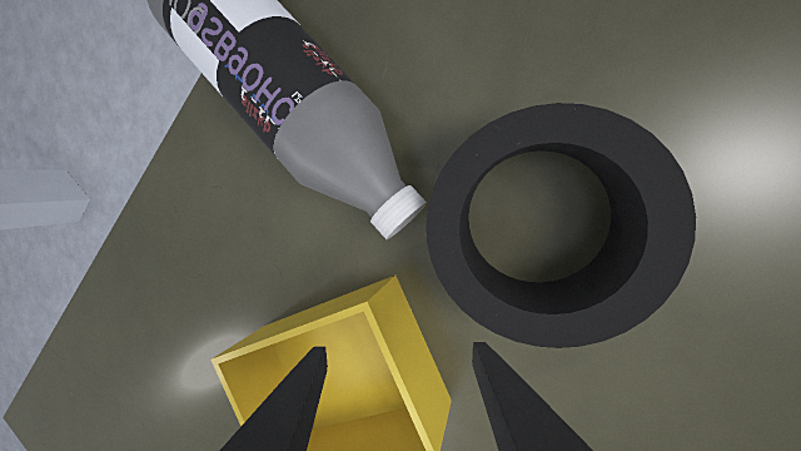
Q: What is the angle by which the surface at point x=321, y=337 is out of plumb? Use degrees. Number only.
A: 90
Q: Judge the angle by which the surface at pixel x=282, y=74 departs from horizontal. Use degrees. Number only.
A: 22
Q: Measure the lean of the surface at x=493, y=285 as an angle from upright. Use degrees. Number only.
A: 0
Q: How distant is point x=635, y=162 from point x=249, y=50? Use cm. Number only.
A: 18
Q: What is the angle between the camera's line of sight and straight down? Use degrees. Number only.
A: 19
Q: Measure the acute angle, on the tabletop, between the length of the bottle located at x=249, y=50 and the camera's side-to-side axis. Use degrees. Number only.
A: 46
